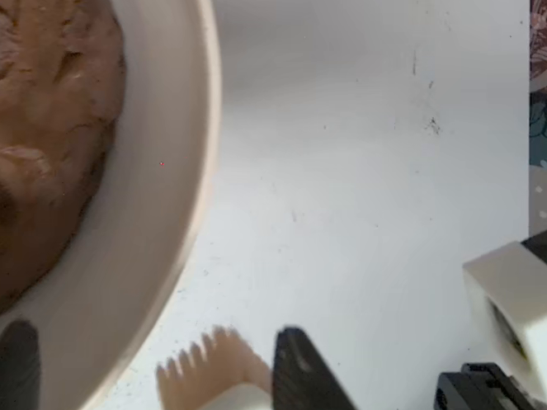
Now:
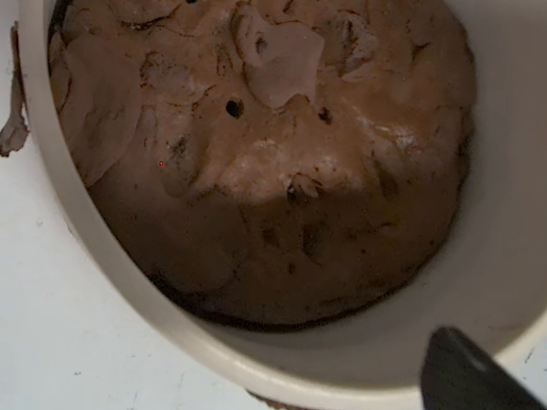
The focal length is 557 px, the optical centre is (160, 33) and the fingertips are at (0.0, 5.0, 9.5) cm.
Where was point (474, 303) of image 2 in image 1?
[65, 340]
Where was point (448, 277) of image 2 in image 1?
[47, 306]
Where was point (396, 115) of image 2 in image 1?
[25, 137]
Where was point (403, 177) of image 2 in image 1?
[24, 202]
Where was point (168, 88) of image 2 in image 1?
out of view
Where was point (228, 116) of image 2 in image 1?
out of view
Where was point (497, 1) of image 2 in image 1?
[149, 24]
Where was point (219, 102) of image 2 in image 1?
out of view
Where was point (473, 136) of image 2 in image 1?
[111, 151]
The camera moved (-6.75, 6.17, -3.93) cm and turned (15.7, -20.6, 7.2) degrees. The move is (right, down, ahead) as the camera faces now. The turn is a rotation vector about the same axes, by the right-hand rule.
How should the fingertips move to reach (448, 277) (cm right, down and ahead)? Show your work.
Match in image 1: (47, 306)
Lens distortion: small
With the camera's turn undone = (47, 306) rotated by (-15.7, 20.6, -7.2) degrees = (302, 535)
Parallax in y = 535 - 277 = 258 px
Pixels from centre = 535 - 33 = 502 px
Depth = (focal length * move down - pixels from centre * move ahead) / parallax = (557 * 6.17 - 502 * (-3.93)) / 258 = (3436.69 - (-1972.86)) / 258 = 5409.55 / 258 = 21.0 cm
Right of the camera: about 10.9 cm
Down from the camera: about 8.6 cm
From the fingertips = (right, down, depth) - fingertips = (10.9, 8.6, 21.0) - (0.0, 5.0, 9.5) = (10.9, 3.6, 11.5) cm
Between the fingers? no
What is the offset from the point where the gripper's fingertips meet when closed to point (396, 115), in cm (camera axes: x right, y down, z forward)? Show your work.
Match in image 1: (25, 137)
Lens distortion: small
With the camera's turn undone = (25, 137) rotated by (-15.7, 20.6, -7.2) degrees = (251, 310)
Parallax in y = 310 - 115 = 195 px
Pixels from centre = 310 - 33 = 277 px
Depth = (focal length * move down - pixels from centre * move ahead) / parallax = (557 * 6.17 - 277 * (-3.93)) / 195 = (3436.69 - (-1088.61)) / 195 = 4525.3 / 195 = 23.2 cm
Right of the camera: about 9.8 cm
Down from the camera: about 3.2 cm
From the fingertips = (right, down, depth) - fingertips = (9.8, 3.2, 23.2) - (0.0, 5.0, 9.5) = (9.8, -1.8, 13.7) cm
Between the fingers? no
